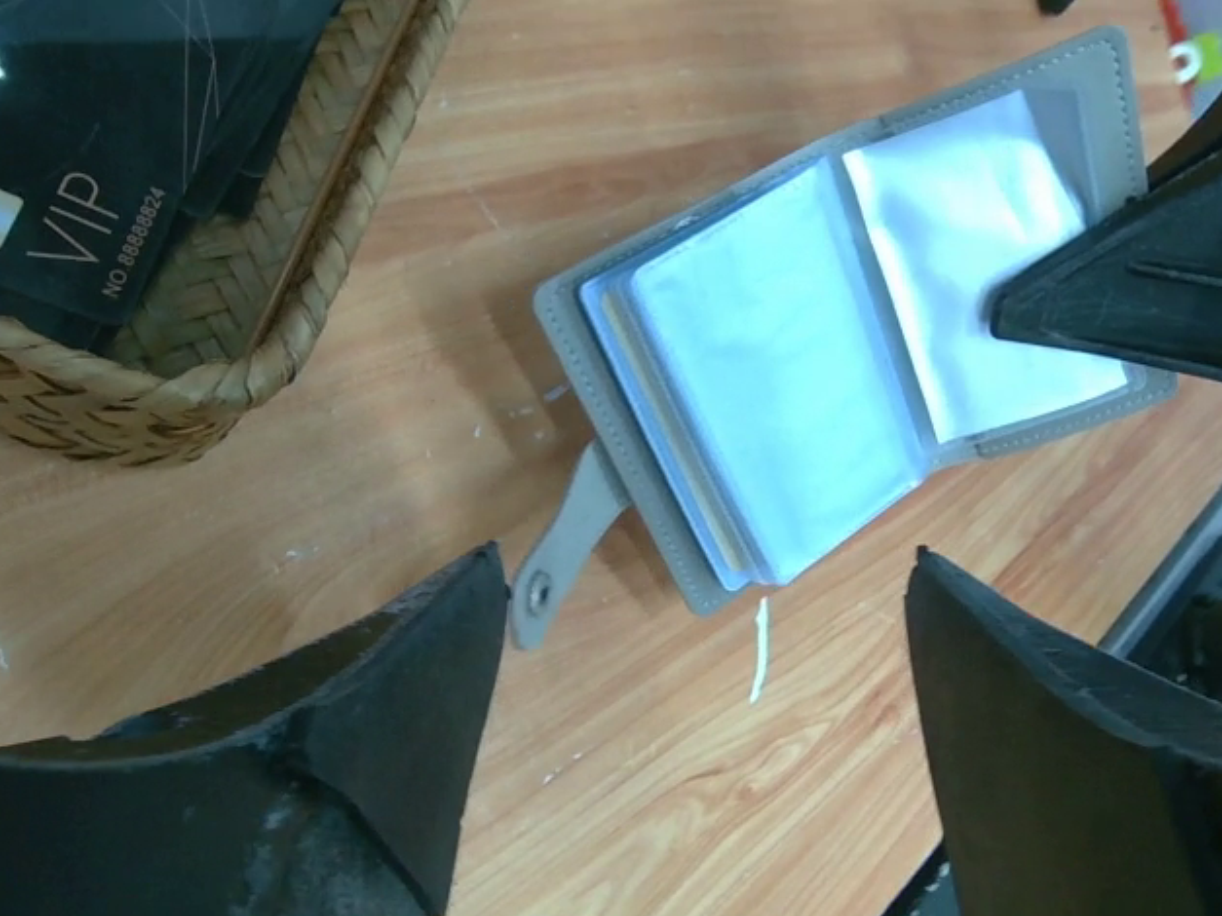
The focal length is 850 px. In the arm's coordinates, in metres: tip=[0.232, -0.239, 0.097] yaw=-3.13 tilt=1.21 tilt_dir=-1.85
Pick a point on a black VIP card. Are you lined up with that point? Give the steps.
Black VIP card: at (39, 180)
Going straight down, the gripper lands at: (493, 595)
Error right in the image: about -0.105 m
Error up in the image: about 0.070 m
Image right, in the arm's axes = (cos(yaw), sin(yaw)) = (cos(-3.13), sin(-3.13)) = (-1.000, -0.012)
Image up, in the arm's axes = (-sin(yaw), cos(yaw)) = (0.012, -1.000)
Move = error right * image right + error up * image up = -0.105 * (-1.000, -0.012) + 0.070 * (0.012, -1.000) = (0.106, -0.069) m
New position = tip + move = (0.232, -0.239) + (0.106, -0.069) = (0.338, -0.308) m
Length of the move = sqrt(0.106^2 + (-0.069)^2) = 0.126 m
Lined up (within 0.02 m)? 0.126 >= 0.02, so no
